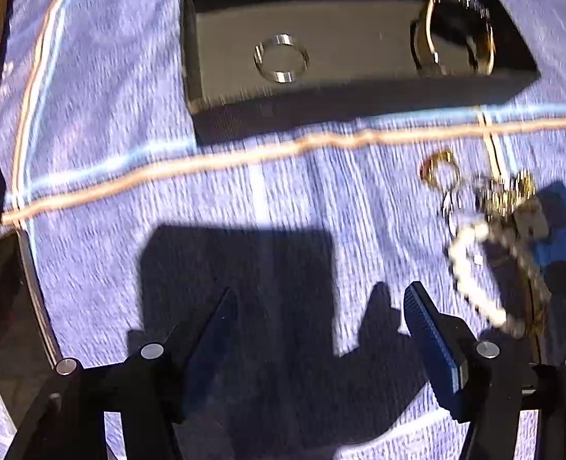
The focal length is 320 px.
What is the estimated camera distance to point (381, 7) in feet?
0.559

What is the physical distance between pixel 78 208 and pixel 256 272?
0.106 m

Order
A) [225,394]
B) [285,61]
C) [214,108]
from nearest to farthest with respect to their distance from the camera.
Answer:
[214,108] < [225,394] < [285,61]

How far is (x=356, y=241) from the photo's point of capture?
152 mm

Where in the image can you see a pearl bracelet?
(473, 275)

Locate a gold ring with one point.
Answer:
(440,168)

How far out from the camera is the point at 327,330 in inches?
5.70

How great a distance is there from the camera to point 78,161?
15.6 centimetres

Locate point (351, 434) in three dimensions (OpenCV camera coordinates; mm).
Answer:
(31, 103, 134)

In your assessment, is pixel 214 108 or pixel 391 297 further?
pixel 391 297

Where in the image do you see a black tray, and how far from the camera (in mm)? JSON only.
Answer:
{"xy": [228, 103], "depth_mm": 117}

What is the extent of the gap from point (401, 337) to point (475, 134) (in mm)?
126

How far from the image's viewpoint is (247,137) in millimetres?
155

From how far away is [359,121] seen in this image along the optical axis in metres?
0.160

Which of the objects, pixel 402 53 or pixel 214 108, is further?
pixel 402 53

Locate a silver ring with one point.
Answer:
(281, 58)

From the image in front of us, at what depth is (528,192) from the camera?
0.493ft

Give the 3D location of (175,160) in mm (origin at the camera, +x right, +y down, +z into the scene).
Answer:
(-55, -34, 153)

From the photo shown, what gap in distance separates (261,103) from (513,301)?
171mm

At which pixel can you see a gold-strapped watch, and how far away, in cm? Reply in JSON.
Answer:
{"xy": [455, 32], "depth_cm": 17.1}

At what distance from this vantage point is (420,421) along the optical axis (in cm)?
13.4

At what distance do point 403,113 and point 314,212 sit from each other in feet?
0.252
